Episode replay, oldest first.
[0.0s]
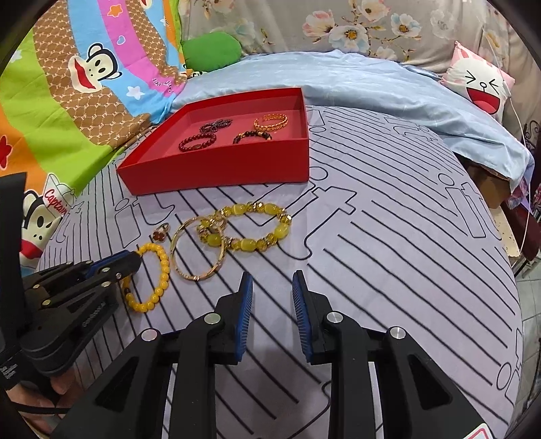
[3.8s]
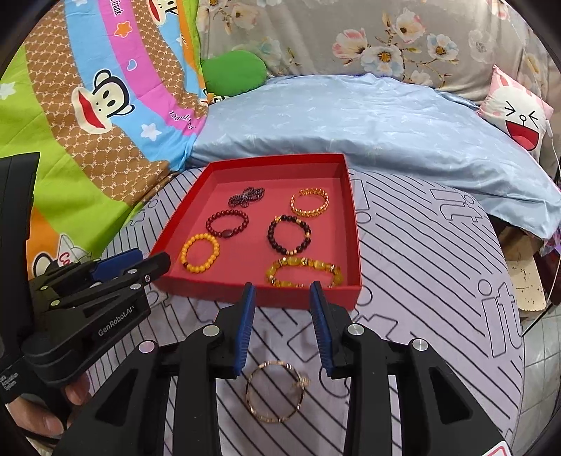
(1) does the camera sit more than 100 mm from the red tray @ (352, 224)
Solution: yes
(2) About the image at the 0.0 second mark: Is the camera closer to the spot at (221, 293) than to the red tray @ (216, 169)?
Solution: yes
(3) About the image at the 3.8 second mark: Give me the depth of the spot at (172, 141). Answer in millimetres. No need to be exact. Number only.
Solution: 491
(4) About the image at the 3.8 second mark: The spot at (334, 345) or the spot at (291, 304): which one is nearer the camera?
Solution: spot at (334, 345)
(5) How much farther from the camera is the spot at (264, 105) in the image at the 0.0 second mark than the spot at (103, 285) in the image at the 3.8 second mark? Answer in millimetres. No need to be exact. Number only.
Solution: 266
